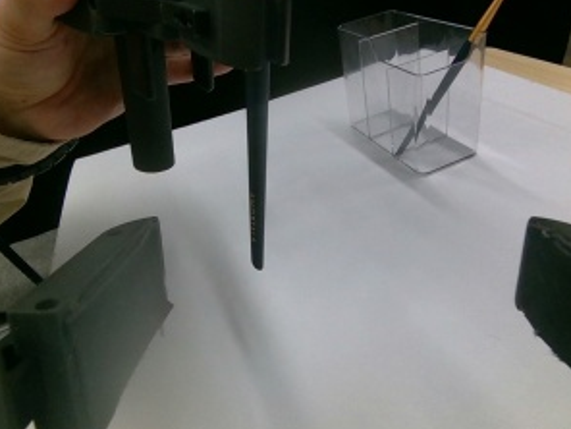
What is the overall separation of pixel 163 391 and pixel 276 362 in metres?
0.064

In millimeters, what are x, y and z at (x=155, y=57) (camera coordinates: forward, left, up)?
(209, 64, 78)

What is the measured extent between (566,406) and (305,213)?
20.5 cm

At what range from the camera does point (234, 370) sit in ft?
0.762

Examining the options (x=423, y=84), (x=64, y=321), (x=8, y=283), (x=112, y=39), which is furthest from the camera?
(x=8, y=283)

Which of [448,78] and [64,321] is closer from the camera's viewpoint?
[64,321]

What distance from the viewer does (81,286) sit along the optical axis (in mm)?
69

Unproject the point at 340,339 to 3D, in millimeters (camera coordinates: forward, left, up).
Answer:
(234, -31, -70)

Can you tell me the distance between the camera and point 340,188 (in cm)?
34.8

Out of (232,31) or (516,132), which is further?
(516,132)

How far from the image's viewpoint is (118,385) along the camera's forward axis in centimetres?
7.9

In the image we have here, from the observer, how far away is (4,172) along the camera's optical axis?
0.252 meters

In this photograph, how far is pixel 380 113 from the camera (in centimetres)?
35.4

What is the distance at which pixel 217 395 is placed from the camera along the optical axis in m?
0.223

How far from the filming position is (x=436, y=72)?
0.292 metres

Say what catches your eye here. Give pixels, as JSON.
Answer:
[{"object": "clear plastic divided box", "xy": [413, 85]}, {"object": "dark handle", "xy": [253, 161]}]

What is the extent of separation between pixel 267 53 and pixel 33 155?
7.04 inches

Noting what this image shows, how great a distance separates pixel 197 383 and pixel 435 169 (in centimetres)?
23.9
